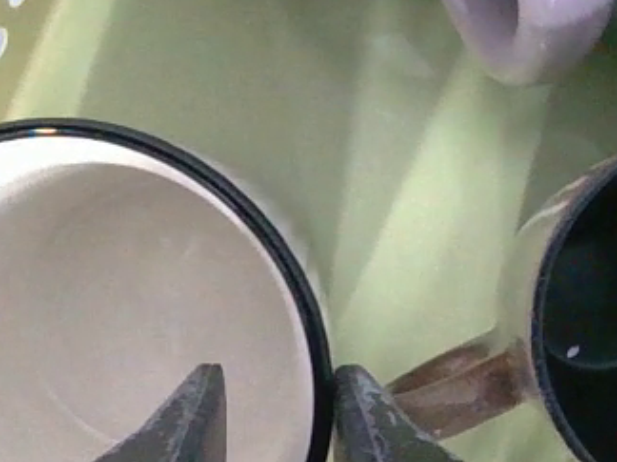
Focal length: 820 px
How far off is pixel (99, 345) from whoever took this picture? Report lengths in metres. 0.182 m
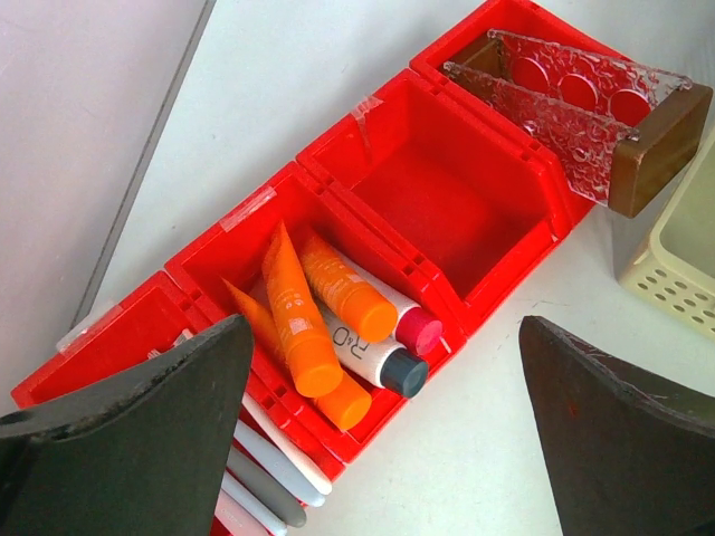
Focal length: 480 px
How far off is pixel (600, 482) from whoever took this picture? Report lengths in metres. 0.089 m
